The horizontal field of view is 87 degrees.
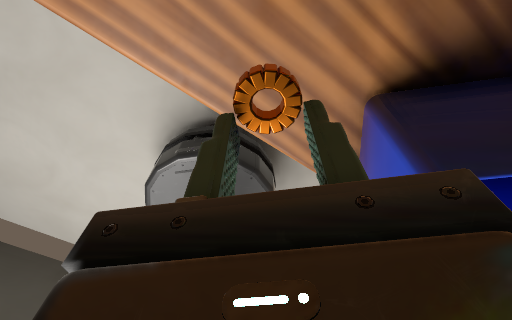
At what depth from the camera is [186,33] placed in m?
0.231

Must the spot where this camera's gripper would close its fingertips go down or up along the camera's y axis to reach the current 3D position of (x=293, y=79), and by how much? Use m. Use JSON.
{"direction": "up", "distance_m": 0.021}

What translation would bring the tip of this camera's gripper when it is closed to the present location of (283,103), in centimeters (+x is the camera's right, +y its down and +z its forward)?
(0.7, -0.9, -0.7)

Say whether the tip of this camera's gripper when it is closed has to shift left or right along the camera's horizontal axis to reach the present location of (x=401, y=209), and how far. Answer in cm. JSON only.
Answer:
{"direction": "right", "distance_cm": 2.7}

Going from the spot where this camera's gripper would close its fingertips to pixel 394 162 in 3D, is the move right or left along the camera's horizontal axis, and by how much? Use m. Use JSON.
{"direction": "right", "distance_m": 0.098}

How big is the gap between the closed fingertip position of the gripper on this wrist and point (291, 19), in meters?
0.114

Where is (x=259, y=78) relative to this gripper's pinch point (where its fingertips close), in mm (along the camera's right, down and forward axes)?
(-7, -21, -17)

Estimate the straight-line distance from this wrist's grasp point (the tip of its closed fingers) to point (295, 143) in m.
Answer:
0.139

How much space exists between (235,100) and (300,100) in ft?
0.121

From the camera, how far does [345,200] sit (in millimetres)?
71

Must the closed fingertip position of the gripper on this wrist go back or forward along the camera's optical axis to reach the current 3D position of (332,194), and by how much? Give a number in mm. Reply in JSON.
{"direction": "back", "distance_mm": 88}

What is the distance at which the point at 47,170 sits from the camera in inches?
53.10

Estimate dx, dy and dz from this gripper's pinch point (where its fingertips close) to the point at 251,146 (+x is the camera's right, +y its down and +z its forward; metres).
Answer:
(-0.027, -0.033, 0.958)

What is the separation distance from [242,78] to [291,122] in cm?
3.8

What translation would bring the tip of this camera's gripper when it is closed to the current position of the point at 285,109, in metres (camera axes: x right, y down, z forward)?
(0.008, -0.006, -0.006)

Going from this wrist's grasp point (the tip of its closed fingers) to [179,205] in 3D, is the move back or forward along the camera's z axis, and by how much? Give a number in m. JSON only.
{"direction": "back", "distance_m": 0.081}

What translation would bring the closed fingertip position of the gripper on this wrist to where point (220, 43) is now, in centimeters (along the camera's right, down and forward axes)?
(-4.0, -7.9, 7.4)

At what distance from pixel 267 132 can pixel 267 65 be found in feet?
0.128

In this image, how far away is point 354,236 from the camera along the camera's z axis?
0.062 m

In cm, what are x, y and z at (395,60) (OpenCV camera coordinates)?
(12.5, -9.0, 24.2)
